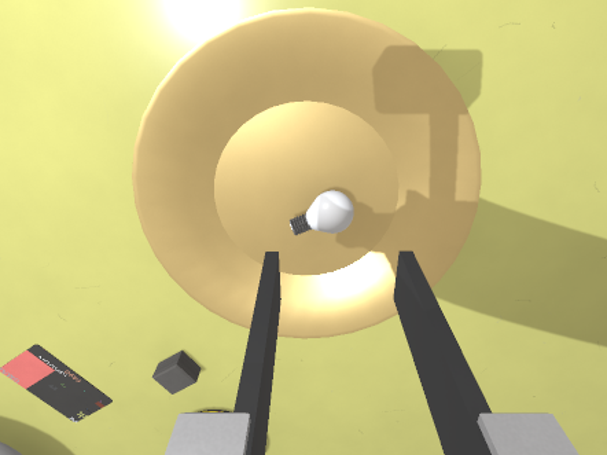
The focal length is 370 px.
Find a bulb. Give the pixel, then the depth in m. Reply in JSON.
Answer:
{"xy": [326, 215], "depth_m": 0.224}

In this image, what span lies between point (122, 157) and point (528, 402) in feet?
1.300

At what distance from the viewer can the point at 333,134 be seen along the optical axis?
229 mm

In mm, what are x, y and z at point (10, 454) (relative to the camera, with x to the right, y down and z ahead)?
(-277, 214, 344)

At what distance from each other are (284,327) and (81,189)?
171 millimetres

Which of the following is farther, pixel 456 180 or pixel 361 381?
pixel 361 381

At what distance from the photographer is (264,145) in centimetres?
23.2

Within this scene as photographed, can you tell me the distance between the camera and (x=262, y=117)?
22.5cm

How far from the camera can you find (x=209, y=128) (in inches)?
8.79

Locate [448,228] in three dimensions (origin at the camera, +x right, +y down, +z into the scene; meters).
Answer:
(0.095, 0.001, 0.242)

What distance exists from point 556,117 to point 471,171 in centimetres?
6.4

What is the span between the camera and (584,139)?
0.767 ft

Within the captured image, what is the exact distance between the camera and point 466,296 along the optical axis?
11.27 inches

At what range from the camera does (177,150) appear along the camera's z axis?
22.5 cm

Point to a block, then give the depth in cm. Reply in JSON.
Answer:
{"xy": [176, 373], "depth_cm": 29.9}

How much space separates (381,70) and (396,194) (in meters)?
0.079

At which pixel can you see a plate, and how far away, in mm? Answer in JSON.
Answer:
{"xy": [294, 143], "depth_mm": 232}

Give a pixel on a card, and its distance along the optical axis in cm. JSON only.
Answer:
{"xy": [55, 384], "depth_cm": 33.0}

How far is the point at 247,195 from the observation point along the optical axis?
0.247 m
